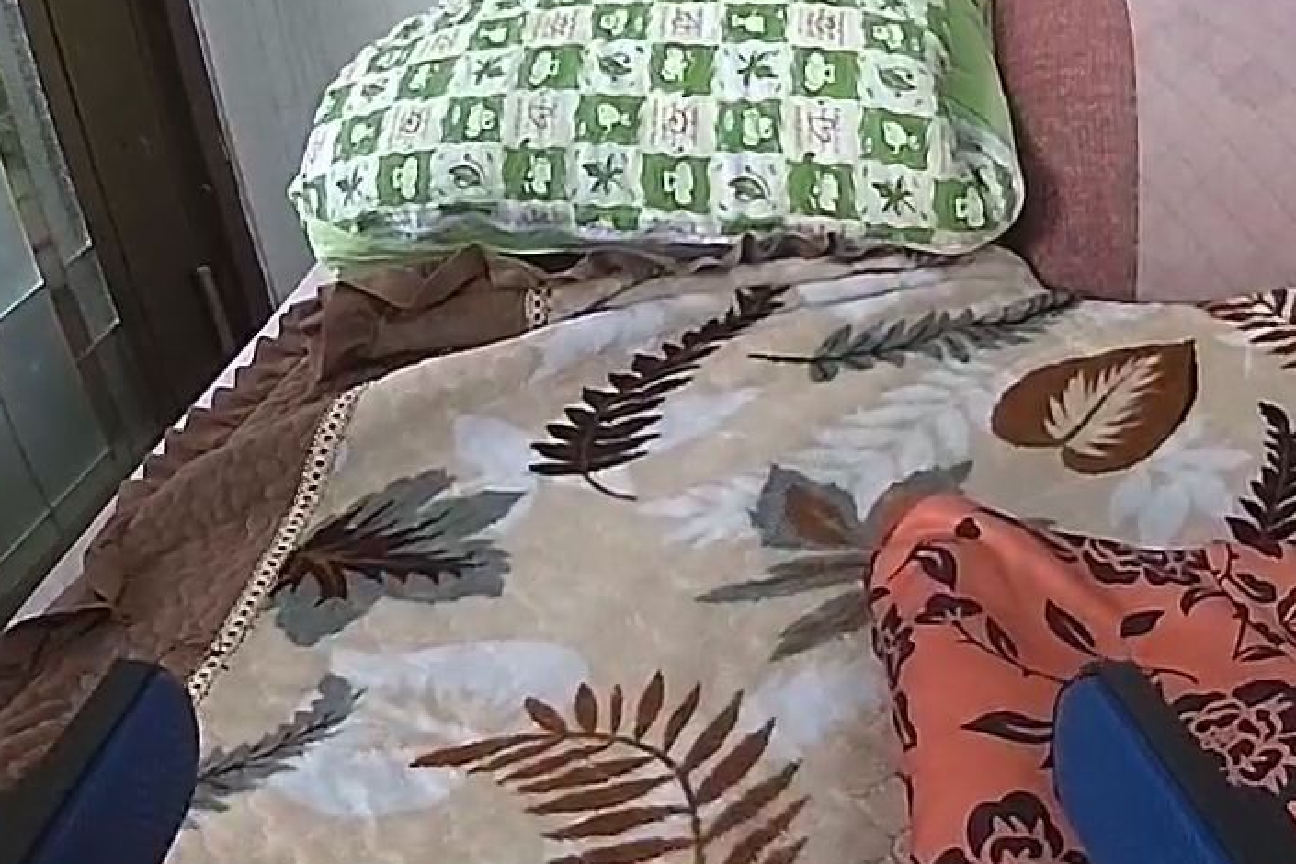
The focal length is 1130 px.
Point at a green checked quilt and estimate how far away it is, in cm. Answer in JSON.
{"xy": [761, 54], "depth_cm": 73.3}
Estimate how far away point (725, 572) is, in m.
0.545
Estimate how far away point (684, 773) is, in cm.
44.0
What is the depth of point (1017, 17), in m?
0.820
